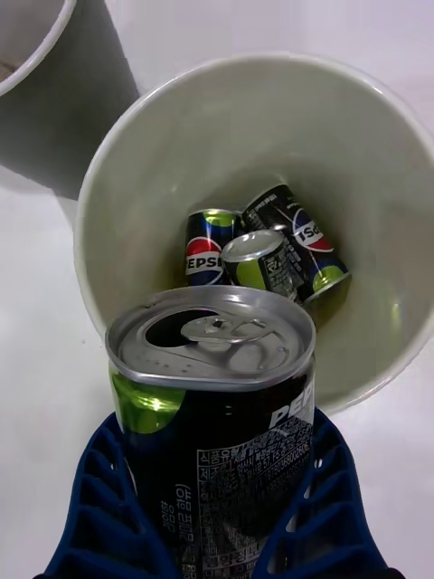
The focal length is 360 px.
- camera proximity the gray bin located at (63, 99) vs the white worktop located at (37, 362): the gray bin
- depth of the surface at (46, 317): 442 millimeters
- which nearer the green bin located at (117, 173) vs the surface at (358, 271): the green bin located at (117, 173)
